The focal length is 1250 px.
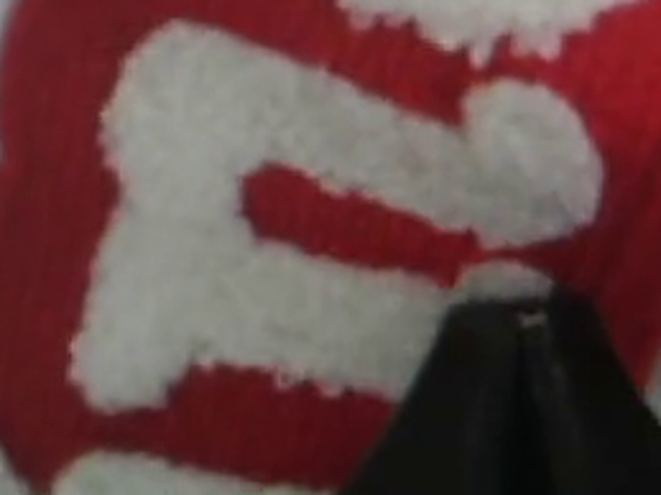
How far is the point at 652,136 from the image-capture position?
10.9 centimetres

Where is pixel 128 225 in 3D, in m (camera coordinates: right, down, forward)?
(-0.018, -0.002, 0.118)

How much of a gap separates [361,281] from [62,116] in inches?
1.21

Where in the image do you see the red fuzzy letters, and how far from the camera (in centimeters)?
[458, 19], 10.8 centimeters

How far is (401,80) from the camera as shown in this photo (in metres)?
0.111

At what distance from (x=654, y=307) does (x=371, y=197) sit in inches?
1.08

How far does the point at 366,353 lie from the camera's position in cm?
11.6

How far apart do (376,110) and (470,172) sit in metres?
0.010

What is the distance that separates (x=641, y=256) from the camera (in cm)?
11.1

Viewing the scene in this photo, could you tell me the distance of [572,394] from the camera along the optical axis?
97 millimetres

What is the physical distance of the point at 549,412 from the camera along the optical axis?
0.313ft

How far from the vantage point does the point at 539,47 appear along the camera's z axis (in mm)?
108

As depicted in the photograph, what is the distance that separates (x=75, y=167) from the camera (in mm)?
118

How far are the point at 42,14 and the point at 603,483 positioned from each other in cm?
6.5

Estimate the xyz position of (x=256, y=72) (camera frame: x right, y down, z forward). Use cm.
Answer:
(-0.7, -1.6, 11.4)
